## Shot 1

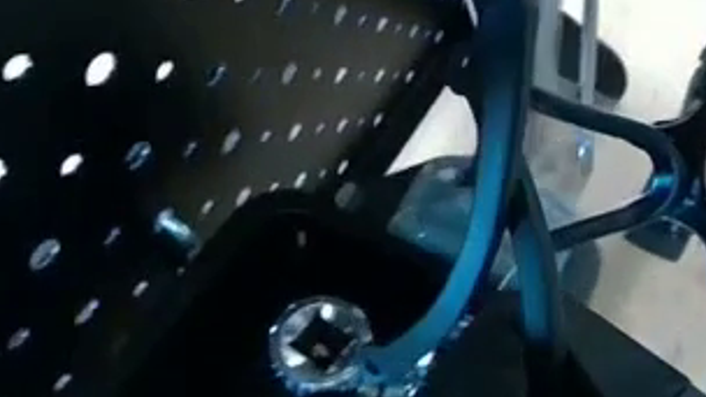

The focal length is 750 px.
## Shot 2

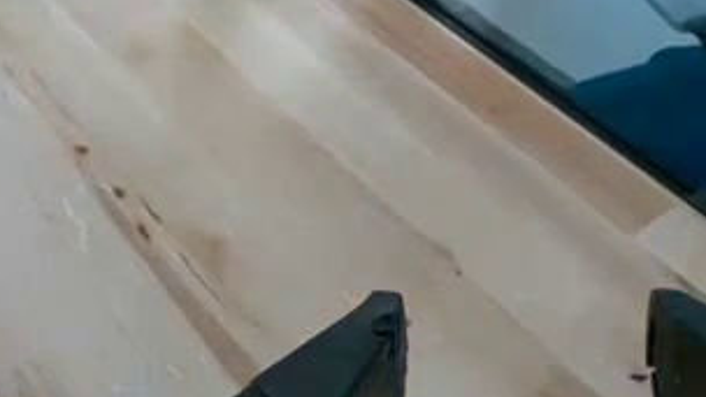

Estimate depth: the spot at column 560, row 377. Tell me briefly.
About 26.0 centimeters.

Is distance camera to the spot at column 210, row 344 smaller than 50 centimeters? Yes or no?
yes

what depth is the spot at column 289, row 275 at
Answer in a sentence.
The camera is 27.3 centimeters from the spot at column 289, row 275.

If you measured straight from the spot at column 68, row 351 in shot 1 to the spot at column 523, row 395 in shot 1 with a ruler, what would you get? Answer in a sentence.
I'd say 12.3 centimeters.

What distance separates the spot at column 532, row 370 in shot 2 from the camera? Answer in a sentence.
That's 26.1 centimeters.

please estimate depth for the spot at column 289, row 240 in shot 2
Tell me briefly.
Around 28.7 centimeters.

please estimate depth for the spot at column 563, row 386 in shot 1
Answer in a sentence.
Its depth is about 8.2 centimeters.

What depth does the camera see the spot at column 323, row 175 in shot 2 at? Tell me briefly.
Close to 31.9 centimeters.

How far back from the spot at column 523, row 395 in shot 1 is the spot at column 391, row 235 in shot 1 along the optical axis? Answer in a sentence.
The gap is 10.9 centimeters.

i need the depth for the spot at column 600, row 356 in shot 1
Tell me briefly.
Roughly 7.8 centimeters from the viewpoint.

